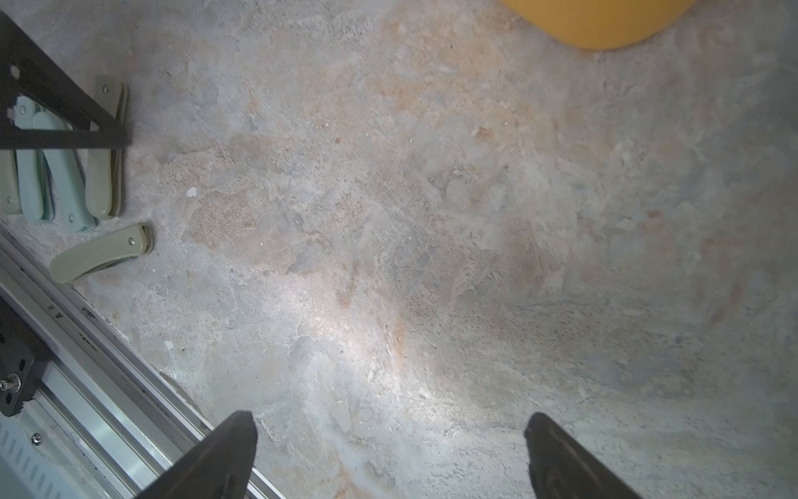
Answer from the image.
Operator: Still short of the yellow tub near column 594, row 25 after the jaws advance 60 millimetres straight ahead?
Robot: yes
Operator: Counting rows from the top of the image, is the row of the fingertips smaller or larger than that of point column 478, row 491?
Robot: smaller
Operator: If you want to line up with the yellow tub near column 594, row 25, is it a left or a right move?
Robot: right
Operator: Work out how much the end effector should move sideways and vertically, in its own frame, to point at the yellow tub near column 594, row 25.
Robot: 90 millimetres to the right and 120 millimetres up
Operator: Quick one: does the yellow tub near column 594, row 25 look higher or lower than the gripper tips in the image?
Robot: higher
